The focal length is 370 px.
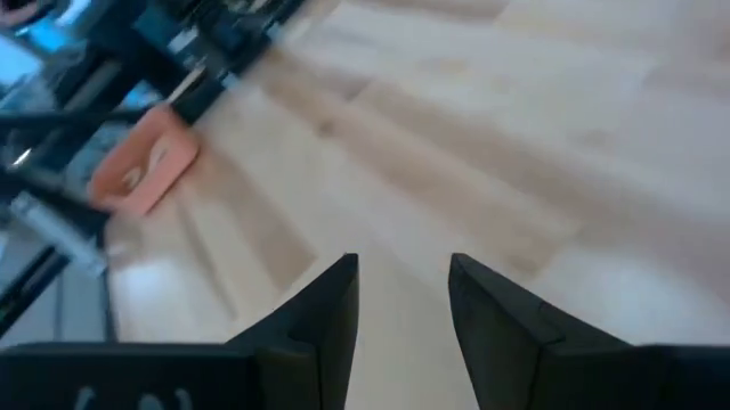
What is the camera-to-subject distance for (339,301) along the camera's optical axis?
7.4cm

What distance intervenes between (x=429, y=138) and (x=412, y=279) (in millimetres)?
124

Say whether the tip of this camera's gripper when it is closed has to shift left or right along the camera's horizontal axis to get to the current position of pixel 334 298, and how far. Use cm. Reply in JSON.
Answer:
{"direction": "left", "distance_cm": 1.8}

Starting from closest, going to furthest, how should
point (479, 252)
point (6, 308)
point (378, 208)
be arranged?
1. point (479, 252)
2. point (378, 208)
3. point (6, 308)

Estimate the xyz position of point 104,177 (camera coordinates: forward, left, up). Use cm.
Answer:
(54.6, 39.6, 4.5)

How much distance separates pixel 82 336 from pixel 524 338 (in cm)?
56.9

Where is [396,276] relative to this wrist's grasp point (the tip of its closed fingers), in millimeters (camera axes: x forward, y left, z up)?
(162, -8, -32)

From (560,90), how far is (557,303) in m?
0.158

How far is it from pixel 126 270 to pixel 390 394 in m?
0.422

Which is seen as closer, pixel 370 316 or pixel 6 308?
pixel 370 316

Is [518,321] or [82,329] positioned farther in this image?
[82,329]

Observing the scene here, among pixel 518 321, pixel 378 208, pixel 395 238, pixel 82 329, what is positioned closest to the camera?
pixel 518 321

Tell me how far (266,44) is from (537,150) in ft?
1.598

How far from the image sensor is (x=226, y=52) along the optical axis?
57.3 cm

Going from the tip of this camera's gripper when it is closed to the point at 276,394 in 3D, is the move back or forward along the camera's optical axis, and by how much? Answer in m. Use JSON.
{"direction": "back", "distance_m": 0.069}

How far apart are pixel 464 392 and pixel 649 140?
18.7 cm

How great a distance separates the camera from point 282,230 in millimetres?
360

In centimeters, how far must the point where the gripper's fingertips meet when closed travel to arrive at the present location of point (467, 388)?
14.1

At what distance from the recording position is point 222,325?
0.341 m

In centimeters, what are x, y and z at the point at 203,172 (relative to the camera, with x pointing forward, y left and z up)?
(49.9, 22.6, 4.7)

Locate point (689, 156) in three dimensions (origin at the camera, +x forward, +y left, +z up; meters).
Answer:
(0.208, -0.181, 0.029)

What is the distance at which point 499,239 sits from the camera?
0.243 m

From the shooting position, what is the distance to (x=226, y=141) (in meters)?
0.506

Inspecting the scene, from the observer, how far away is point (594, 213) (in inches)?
8.67

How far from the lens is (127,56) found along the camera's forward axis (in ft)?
2.732

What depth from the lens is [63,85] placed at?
0.851 metres

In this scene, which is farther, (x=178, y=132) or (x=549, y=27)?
(x=178, y=132)
